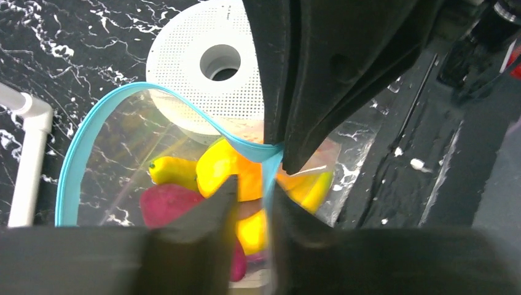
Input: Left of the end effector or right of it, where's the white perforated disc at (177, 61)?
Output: Left.
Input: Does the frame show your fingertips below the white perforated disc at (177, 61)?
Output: Yes.
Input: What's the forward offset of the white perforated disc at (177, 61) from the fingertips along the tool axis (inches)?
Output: 9.1 in.
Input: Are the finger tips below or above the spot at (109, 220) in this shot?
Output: Above.
